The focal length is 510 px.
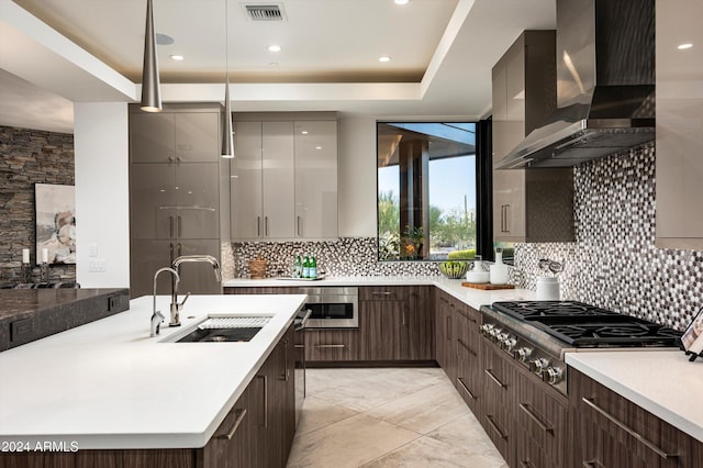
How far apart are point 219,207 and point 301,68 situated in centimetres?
154

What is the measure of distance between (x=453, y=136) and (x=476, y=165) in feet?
1.35

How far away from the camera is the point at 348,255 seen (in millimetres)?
5707

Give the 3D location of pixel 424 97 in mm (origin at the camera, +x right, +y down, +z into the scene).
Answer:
(687, -1287, 4809)

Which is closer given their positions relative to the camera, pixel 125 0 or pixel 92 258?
pixel 125 0

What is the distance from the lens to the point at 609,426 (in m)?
1.66

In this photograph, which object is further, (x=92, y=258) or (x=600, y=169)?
(x=92, y=258)

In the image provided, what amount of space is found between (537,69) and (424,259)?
2868 millimetres

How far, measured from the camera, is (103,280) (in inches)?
198

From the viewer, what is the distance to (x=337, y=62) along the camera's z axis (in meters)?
4.61

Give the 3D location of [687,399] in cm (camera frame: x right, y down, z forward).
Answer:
(92, 45, 140)

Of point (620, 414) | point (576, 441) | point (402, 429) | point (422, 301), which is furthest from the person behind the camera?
point (422, 301)

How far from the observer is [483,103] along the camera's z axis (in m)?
5.10

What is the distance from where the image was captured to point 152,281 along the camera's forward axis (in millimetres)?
4914

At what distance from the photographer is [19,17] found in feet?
10.3

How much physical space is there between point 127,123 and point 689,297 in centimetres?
481

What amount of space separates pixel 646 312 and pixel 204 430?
224 cm

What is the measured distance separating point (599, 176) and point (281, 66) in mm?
2960

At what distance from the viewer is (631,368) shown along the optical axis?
173 cm

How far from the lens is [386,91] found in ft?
16.1

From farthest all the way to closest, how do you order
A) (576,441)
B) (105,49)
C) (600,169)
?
(105,49)
(600,169)
(576,441)

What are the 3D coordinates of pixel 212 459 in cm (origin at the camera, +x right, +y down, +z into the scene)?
(-35, 57, 128)

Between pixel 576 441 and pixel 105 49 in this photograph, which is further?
pixel 105 49
